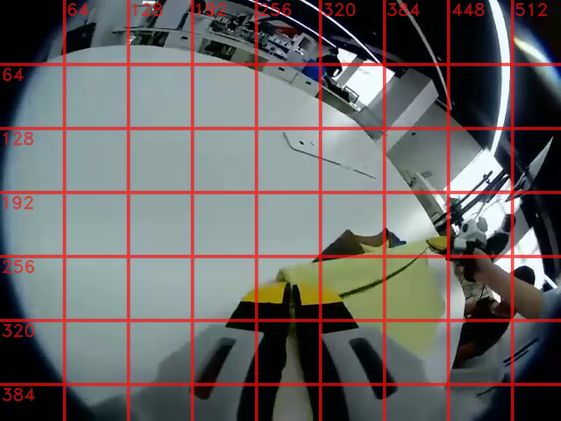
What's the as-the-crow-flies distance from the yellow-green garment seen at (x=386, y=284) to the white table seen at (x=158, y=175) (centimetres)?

26.1 centimeters.

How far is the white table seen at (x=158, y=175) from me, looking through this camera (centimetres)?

13.8 centimeters.

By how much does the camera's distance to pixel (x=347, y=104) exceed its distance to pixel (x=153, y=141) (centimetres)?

212.7 centimeters.

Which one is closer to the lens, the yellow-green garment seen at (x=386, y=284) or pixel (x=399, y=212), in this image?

The yellow-green garment seen at (x=386, y=284).

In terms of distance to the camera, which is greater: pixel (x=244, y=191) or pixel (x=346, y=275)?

Pixel (x=244, y=191).

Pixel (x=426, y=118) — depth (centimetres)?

345.3 centimeters.

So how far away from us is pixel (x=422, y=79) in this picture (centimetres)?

243.3 centimeters.

